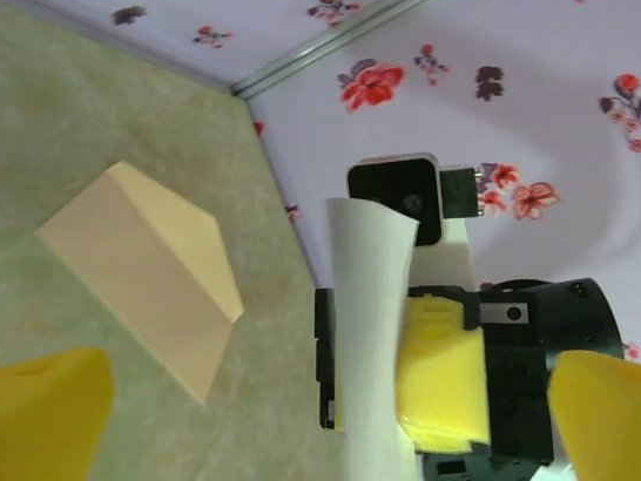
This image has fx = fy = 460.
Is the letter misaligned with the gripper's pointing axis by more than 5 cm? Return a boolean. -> false
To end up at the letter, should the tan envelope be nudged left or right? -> right
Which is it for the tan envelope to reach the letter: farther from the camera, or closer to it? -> closer
